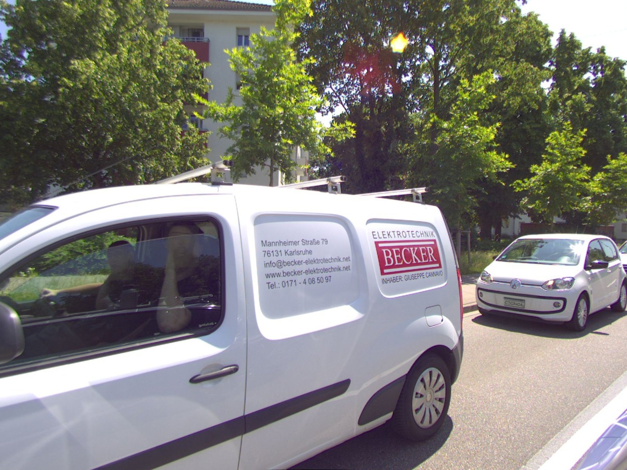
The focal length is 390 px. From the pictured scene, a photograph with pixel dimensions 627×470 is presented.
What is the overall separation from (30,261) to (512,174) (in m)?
28.0

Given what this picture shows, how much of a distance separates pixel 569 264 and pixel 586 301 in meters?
0.60

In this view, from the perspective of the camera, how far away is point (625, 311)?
7393mm

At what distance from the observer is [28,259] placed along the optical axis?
60.5 inches

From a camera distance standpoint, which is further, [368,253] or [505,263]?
[505,263]

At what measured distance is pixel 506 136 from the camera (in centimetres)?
2438

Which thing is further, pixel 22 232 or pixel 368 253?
pixel 368 253

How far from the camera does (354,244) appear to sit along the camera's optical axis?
8.29ft

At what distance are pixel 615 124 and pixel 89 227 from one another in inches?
1580

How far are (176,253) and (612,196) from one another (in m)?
27.9

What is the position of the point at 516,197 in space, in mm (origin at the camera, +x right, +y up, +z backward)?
(12587, 2243, -24180)

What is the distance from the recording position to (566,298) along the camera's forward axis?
231 inches

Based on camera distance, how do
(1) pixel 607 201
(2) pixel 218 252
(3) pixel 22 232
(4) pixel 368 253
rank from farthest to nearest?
(1) pixel 607 201 > (4) pixel 368 253 > (2) pixel 218 252 > (3) pixel 22 232

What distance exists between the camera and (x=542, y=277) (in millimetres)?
6088

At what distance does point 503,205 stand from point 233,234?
26682 mm

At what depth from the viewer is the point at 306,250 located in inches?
88.3

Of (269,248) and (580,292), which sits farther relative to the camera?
(580,292)

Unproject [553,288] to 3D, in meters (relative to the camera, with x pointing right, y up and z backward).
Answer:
(3.65, -0.79, -5.95)

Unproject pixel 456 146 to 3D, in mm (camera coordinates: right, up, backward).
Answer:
(4874, 2912, -13270)

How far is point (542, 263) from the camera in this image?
6496 millimetres

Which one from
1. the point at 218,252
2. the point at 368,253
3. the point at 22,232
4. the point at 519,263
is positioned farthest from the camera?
the point at 519,263

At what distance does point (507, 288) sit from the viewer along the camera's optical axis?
6.43 m

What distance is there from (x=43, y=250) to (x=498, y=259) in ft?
24.1
